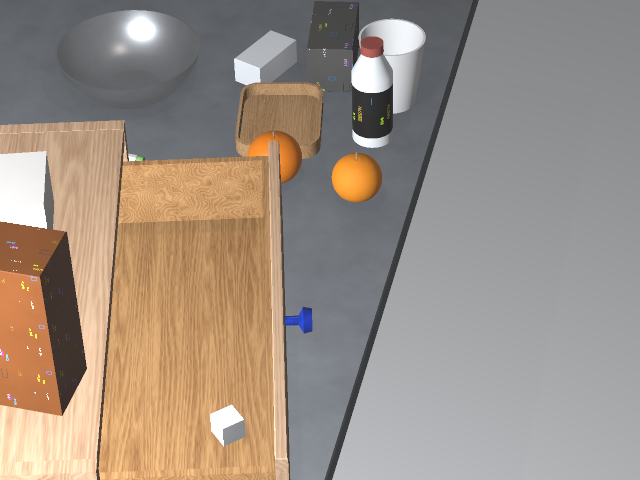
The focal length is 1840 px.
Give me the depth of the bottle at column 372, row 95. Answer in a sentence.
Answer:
The range from the camera to the bottle at column 372, row 95 is 2.37 m.
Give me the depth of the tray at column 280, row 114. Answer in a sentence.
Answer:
The range from the camera to the tray at column 280, row 114 is 2.48 m.
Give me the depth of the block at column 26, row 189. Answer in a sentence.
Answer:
The range from the camera to the block at column 26, row 189 is 1.84 m.
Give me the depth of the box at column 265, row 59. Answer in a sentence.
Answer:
The range from the camera to the box at column 265, row 59 is 2.52 m.
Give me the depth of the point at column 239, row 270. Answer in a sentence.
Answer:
The range from the camera to the point at column 239, row 270 is 2.02 m.
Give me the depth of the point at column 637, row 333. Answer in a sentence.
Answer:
The range from the camera to the point at column 637, row 333 is 3.09 m.
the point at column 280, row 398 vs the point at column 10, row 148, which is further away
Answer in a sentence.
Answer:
Between the point at column 280, row 398 and the point at column 10, row 148, the more distant from the lens is the point at column 10, row 148.
